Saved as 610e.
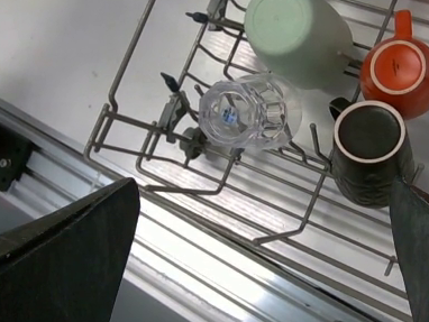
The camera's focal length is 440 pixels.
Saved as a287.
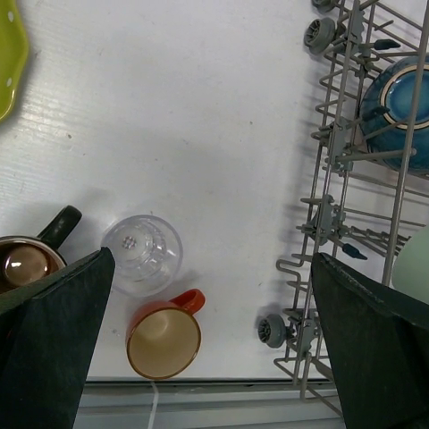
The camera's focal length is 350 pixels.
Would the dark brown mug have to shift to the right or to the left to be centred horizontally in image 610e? left
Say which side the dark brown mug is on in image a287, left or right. left
